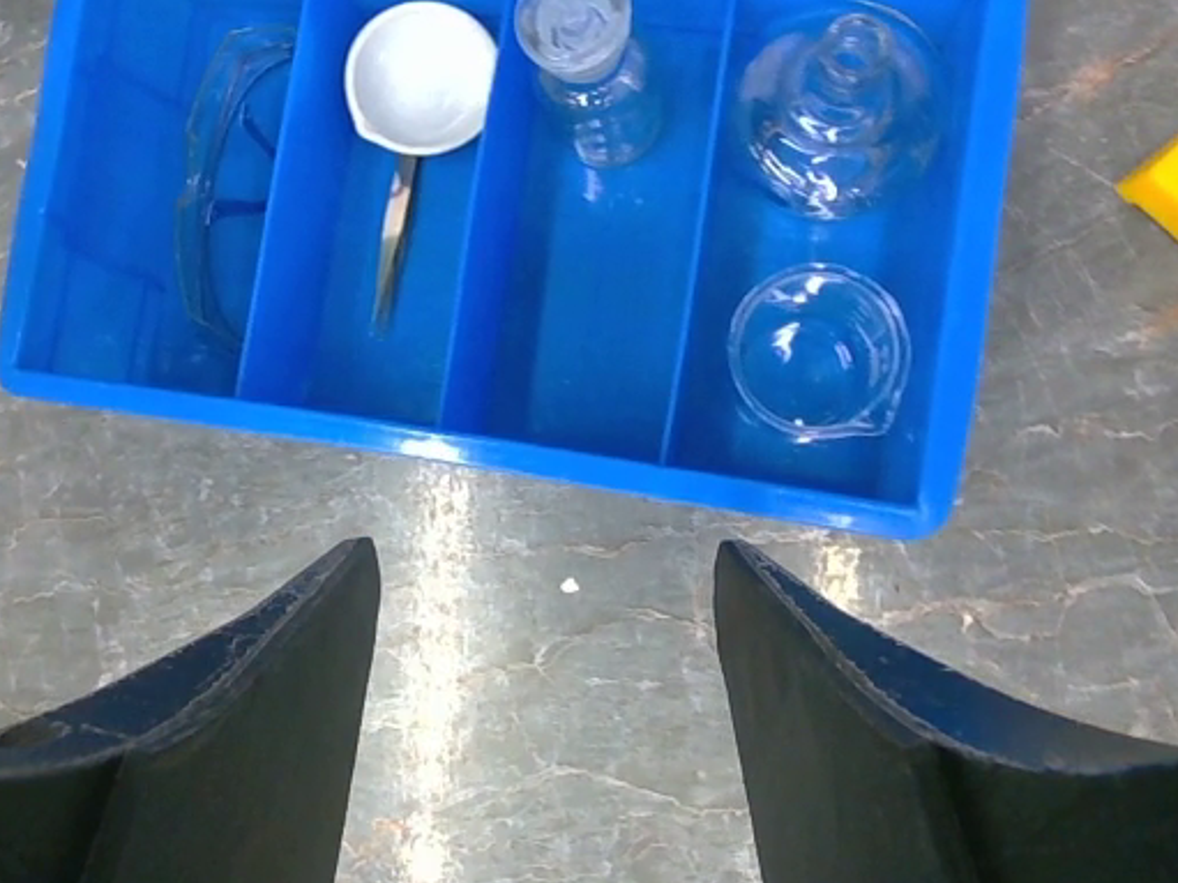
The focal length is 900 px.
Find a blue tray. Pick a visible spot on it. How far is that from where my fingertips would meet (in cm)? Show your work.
Where the fingertips would meet: at (544, 561), depth ≈ 14.9 cm
Blue tray: at (552, 346), depth ≈ 38.2 cm
Forward = object depth - fingertip depth = 38.2 - 14.9 = 23.3 cm
Right of the fingertips ≈ 0.0 cm
Down from the fingertips ≈ -5.8 cm
Straight-line distance = sqrt(forward^2 + right^2 + down^2) = sqrt(23.3^2 + 0.0^2 + (-5.8)^2) = 24.0 cm
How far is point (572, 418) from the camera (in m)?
0.378
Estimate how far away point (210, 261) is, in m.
0.415
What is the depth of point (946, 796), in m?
0.062
